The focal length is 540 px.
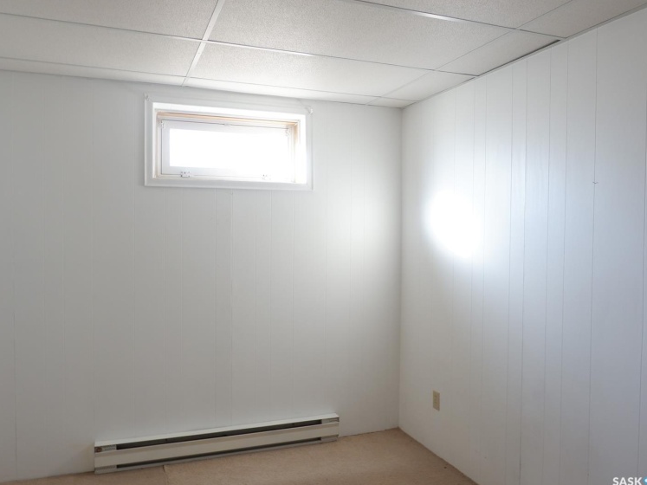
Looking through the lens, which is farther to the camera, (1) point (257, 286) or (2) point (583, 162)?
(1) point (257, 286)

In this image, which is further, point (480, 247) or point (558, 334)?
point (480, 247)

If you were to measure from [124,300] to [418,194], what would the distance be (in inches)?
73.6

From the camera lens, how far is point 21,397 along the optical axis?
9.16 ft

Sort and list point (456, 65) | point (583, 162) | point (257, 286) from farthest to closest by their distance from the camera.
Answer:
point (257, 286)
point (456, 65)
point (583, 162)

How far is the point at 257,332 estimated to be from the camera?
10.6 ft

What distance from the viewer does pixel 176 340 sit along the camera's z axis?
3.07 metres

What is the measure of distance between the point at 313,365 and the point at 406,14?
2148 millimetres

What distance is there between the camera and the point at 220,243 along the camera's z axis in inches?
124

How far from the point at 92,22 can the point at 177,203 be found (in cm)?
114

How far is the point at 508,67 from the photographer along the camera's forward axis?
2.63m

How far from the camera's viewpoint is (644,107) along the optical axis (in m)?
1.97

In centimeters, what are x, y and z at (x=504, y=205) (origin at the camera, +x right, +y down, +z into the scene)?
(90, -18, 267)

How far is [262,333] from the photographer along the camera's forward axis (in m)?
3.25

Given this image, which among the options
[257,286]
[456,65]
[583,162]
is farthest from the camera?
[257,286]

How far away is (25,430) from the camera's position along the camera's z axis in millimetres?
2799

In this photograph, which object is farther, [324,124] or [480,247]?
[324,124]

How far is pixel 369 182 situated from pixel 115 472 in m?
2.25

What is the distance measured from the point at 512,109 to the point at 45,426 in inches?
114

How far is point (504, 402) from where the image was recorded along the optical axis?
8.73 ft

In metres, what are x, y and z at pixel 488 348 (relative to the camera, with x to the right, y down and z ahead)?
(0.85, 0.55, 2.78)

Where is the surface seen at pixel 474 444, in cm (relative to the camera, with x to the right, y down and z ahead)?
(80, 108, 287)

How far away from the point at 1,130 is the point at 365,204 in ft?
6.87
